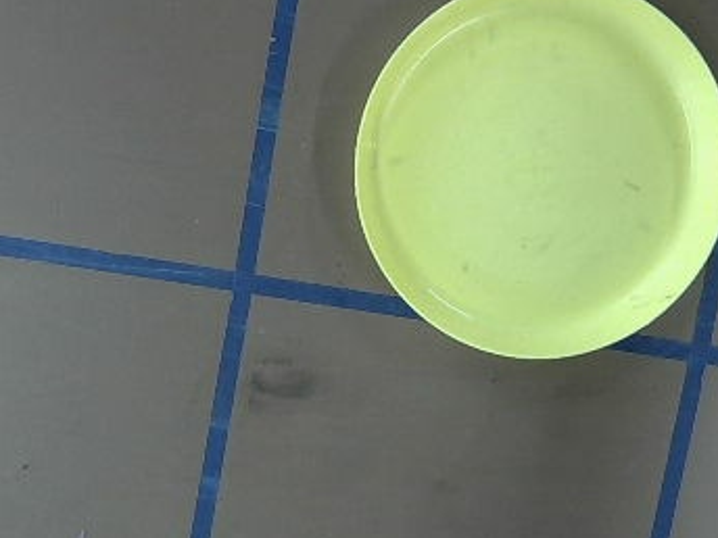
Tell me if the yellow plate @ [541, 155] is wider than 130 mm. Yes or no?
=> Yes
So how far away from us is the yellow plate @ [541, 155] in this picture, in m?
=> 0.476 m
